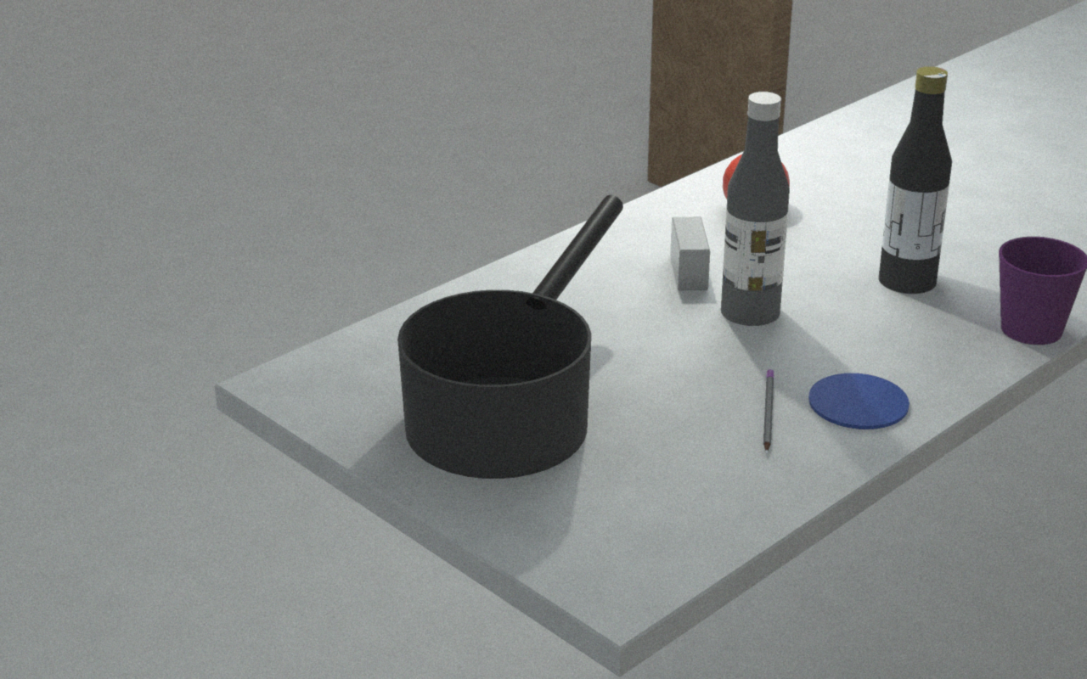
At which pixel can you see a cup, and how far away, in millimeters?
(1039,287), 1621 millimeters

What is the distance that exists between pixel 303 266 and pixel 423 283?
0.802 ft

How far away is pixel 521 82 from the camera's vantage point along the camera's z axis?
4066 millimetres

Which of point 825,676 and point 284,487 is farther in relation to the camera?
point 284,487

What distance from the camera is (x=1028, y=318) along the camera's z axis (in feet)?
5.40

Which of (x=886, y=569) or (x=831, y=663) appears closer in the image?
(x=831, y=663)

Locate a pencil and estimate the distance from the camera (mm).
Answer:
(768, 410), 1551 mm

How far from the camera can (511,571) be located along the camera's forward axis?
1358 mm

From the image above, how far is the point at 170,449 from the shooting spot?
106.91 inches

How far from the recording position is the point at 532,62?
13.719 feet

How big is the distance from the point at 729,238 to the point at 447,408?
38.1cm

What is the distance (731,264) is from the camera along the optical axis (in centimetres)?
167.6

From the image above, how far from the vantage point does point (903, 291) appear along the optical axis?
1.75m

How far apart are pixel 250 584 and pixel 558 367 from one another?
3.279 feet

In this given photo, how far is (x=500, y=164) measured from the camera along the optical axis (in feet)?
12.01

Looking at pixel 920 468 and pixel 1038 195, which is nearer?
pixel 920 468

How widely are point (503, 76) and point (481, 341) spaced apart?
2592 mm

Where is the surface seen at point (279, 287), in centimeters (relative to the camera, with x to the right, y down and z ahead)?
(-49.3, -9.8, 318.3)

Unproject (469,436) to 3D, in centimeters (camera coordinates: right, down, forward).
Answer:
(-6.3, 8.3, 144.9)
